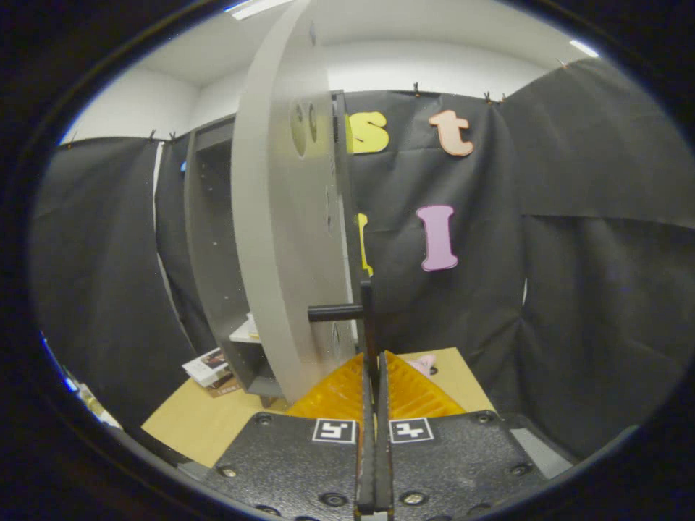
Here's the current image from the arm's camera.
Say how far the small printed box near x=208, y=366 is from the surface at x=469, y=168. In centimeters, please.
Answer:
Looks like 144.5 cm.
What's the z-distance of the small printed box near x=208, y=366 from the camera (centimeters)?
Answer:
Looks like 70.1 cm.
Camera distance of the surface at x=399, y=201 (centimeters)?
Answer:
Close to 97.1 cm.
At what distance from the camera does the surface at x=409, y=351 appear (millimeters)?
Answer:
1085 mm or so.
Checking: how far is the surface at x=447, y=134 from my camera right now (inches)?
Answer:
The camera is 35.0 in from the surface at x=447, y=134.
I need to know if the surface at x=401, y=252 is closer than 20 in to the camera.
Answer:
no
